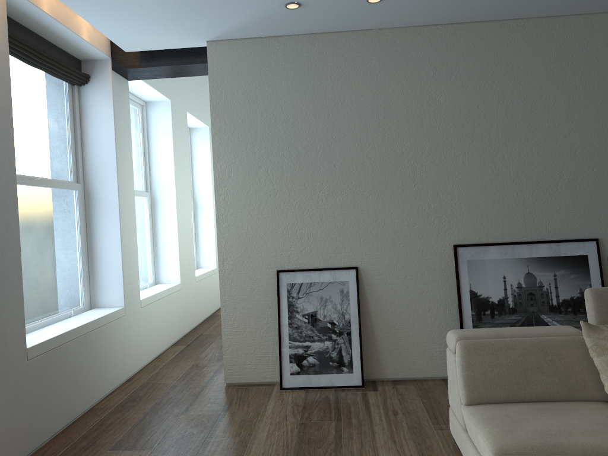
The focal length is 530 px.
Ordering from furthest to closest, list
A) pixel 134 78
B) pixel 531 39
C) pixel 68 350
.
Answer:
pixel 134 78 → pixel 531 39 → pixel 68 350

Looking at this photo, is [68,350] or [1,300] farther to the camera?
[68,350]

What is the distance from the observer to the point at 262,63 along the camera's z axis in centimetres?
453

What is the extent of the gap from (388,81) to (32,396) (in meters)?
3.56

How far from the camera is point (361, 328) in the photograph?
4.52m

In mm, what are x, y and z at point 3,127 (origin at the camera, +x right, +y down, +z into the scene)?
(-1856, -622, 3256)

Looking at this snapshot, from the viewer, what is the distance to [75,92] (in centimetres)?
488

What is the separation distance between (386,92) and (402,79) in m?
0.17

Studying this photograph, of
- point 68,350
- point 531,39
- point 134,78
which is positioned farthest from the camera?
point 134,78

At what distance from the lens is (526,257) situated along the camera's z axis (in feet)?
14.4

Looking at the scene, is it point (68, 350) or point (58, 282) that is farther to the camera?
point (58, 282)

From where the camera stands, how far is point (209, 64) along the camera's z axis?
4560 millimetres

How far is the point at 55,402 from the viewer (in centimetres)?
368

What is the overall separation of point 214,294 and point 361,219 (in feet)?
15.0

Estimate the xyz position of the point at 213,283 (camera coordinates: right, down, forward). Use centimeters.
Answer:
(-145, 89, 843)

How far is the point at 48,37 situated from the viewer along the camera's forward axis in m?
4.28

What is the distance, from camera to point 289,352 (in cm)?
444

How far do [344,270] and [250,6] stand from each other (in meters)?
2.22

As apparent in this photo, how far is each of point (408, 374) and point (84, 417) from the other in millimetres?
2616

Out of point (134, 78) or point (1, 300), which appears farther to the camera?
point (134, 78)

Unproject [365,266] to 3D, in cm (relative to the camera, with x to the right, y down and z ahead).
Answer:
(53, 33, 451)

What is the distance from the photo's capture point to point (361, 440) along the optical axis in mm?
3329

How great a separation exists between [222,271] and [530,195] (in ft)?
8.85
